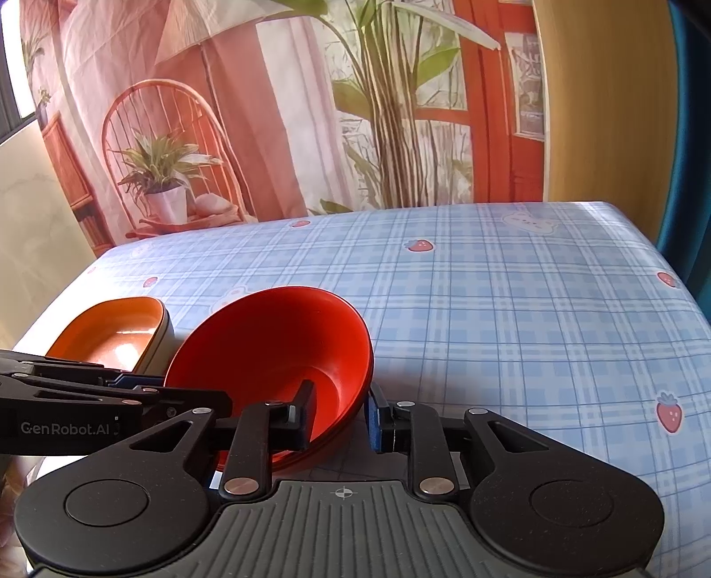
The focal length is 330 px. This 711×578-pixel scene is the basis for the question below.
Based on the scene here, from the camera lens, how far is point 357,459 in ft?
0.565

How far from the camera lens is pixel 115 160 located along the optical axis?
23.58 inches

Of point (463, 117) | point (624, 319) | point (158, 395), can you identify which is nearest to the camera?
point (158, 395)

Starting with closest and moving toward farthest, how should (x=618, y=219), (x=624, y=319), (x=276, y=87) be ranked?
1. (x=624, y=319)
2. (x=618, y=219)
3. (x=276, y=87)

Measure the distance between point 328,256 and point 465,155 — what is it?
0.802 feet

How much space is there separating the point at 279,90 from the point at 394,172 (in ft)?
0.725

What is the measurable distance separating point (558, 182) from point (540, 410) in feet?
1.201

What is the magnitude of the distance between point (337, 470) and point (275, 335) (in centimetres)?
8.8

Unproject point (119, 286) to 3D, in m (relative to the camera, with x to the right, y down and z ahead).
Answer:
(-0.338, -0.038, 0.431)

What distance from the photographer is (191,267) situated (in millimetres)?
406

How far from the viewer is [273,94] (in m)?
0.427

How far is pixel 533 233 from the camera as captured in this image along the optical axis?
11.95 inches

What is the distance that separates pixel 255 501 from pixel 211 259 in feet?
1.316

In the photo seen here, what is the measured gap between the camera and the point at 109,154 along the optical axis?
1.930 ft

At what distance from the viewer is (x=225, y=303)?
323mm

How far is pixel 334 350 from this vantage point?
18.5 centimetres

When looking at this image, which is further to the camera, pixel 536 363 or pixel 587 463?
pixel 536 363

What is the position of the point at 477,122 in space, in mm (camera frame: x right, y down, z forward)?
(182, -248, 362)

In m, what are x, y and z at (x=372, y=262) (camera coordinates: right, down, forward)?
(0.031, -0.046, 0.319)

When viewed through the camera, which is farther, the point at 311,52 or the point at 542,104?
the point at 311,52

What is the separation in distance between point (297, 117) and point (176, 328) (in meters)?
0.357

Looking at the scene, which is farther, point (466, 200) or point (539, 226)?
point (466, 200)

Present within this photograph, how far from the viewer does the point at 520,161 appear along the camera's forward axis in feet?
1.207
